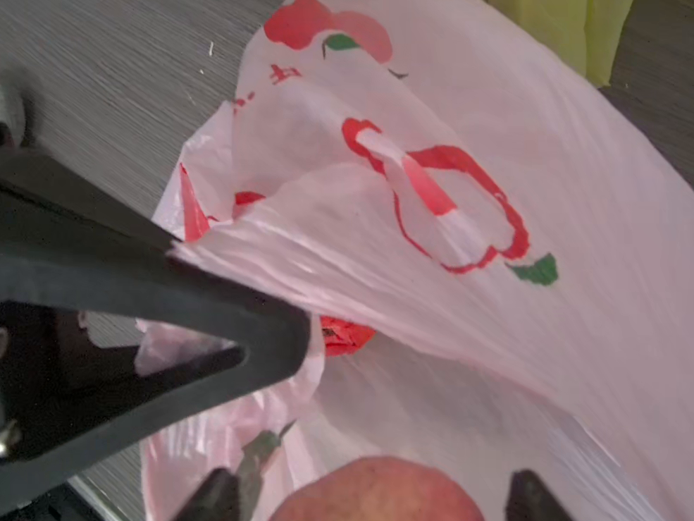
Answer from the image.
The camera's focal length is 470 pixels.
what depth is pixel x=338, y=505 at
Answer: It's about 85 mm away.
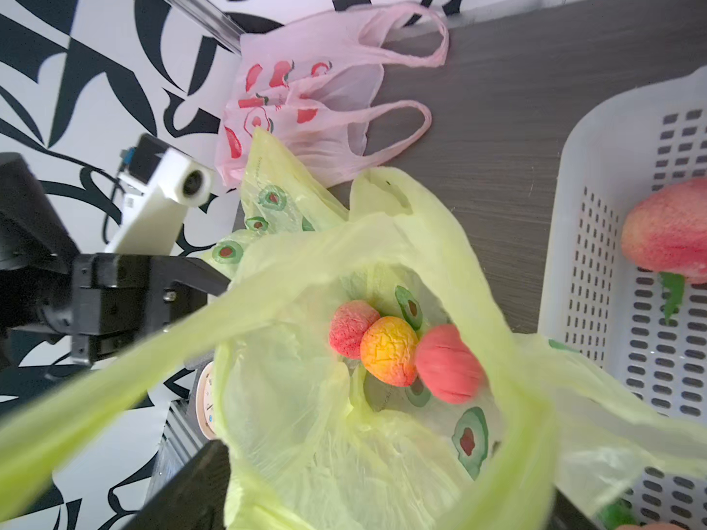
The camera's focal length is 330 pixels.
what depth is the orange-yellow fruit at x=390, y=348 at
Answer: It's about 286 mm away.
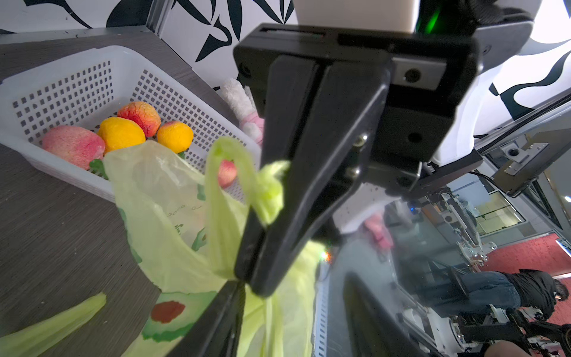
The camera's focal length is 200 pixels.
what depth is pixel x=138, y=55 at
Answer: It's about 391 mm away.
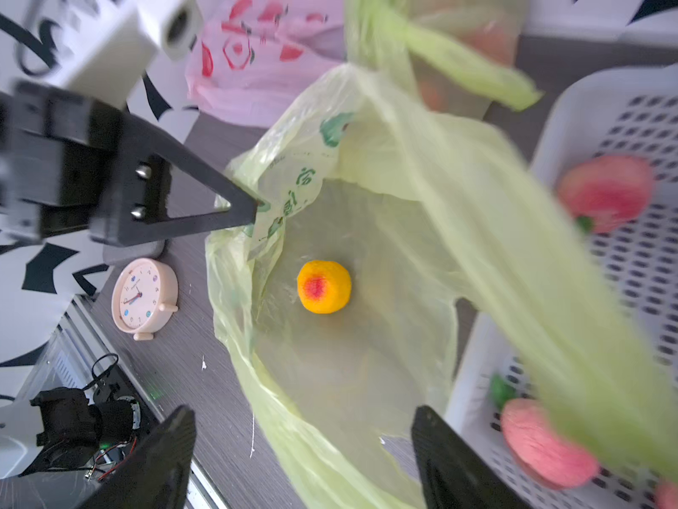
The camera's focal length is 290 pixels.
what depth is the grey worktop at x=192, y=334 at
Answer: It's about 449 mm away.
